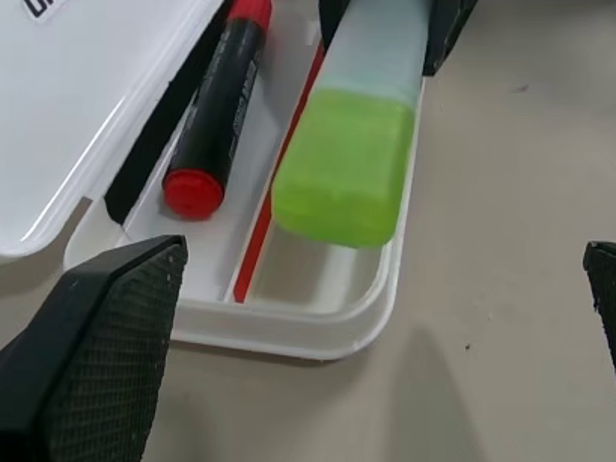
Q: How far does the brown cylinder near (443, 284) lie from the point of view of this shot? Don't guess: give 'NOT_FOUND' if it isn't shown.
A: NOT_FOUND
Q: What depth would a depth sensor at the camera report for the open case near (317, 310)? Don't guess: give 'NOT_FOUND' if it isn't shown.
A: 0.165 meters
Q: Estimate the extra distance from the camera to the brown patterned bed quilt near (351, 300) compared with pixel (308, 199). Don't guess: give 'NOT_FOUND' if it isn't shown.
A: NOT_FOUND
